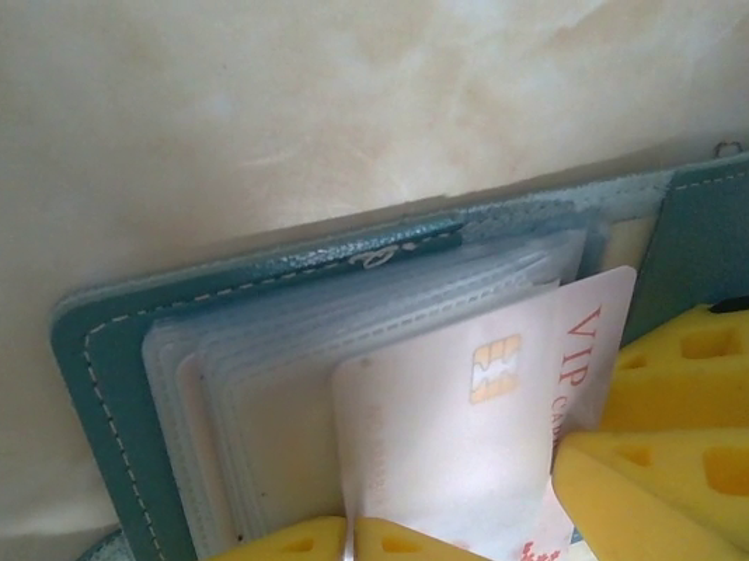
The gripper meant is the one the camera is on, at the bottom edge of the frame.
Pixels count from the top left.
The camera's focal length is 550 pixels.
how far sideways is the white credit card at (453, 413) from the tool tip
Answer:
right by 0.7 in
